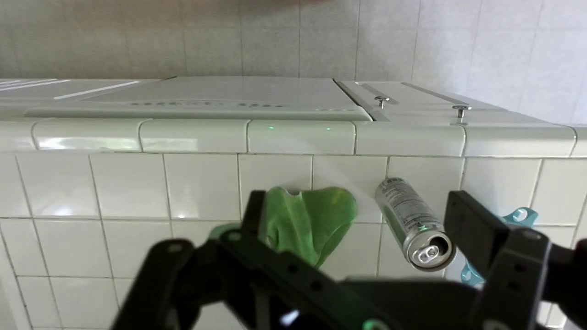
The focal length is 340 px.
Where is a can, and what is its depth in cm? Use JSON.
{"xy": [429, 251], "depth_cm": 36.3}
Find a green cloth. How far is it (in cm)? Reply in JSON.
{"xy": [310, 216], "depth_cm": 50.5}
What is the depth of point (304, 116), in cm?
53.3
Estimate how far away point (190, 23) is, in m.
1.305
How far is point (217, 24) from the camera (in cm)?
130.6
